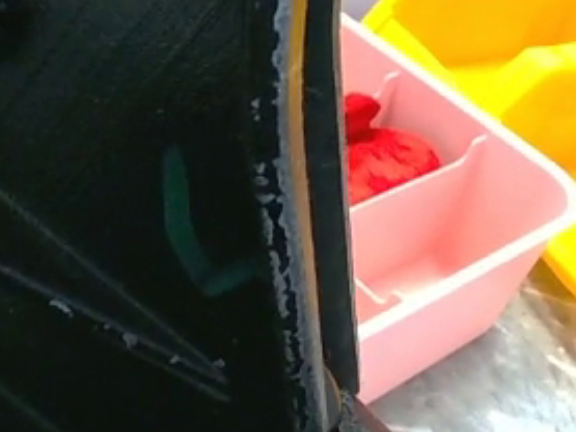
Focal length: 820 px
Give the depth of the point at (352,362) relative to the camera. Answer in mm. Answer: Roughly 145 mm.
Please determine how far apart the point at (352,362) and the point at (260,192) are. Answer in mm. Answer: Around 74 mm, point to point.
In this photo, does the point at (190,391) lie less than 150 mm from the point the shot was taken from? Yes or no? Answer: yes
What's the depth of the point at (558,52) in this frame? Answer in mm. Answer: Roughly 472 mm from the viewpoint.
